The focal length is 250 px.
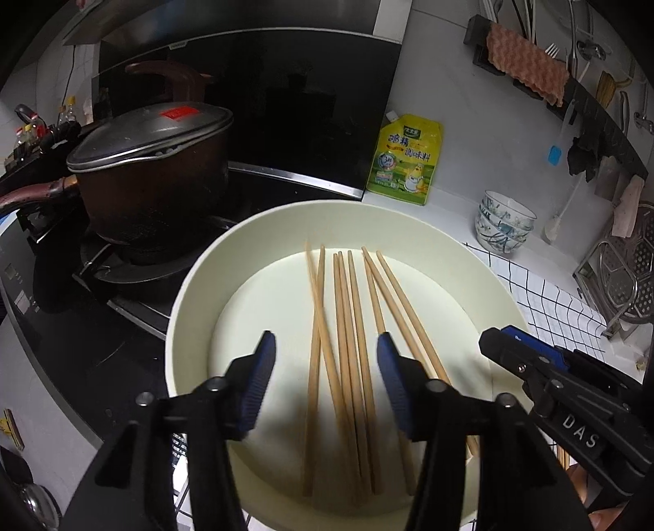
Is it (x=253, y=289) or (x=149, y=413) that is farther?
(x=253, y=289)

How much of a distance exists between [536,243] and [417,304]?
0.488 m

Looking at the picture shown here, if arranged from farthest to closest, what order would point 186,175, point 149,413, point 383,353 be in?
1. point 186,175
2. point 383,353
3. point 149,413

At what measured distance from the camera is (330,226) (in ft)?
0.868

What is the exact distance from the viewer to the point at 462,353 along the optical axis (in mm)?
214

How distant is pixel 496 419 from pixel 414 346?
6.13 inches

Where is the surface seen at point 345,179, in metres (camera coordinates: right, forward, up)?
(0.035, 0.441, 0.176)

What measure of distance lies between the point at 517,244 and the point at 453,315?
255 millimetres

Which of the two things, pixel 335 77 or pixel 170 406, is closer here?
pixel 170 406

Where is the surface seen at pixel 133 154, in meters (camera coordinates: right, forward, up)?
(-0.145, 0.130, 0.090)

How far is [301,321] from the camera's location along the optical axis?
0.698ft

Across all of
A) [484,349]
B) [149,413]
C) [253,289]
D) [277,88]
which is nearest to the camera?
[149,413]

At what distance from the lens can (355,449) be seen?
0.464ft

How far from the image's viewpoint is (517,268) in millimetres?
352

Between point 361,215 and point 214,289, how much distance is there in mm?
167

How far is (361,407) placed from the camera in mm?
164

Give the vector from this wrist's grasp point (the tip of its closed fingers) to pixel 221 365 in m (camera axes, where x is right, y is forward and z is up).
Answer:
(-0.080, 0.039, -0.035)

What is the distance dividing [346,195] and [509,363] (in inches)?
15.61

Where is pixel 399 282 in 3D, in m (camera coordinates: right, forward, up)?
(0.079, 0.267, -0.010)

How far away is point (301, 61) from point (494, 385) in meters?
0.520

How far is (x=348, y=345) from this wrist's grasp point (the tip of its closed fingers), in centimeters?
7.3

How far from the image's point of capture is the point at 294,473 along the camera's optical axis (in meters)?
0.124

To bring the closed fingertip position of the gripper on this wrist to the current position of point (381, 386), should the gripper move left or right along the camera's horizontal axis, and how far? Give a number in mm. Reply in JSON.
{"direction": "right", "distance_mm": 44}

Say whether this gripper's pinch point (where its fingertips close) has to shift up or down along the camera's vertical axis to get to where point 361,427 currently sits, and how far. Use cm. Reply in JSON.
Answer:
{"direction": "down", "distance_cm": 7.5}

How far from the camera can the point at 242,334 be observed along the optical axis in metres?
0.192

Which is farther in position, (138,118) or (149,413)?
(138,118)

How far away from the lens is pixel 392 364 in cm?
9.5
